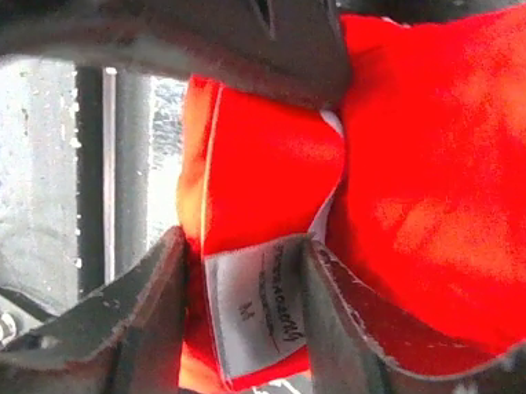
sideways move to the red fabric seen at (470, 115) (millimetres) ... right by 50
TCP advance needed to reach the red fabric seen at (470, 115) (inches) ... 0.3
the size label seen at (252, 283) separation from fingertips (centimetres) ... 1.8
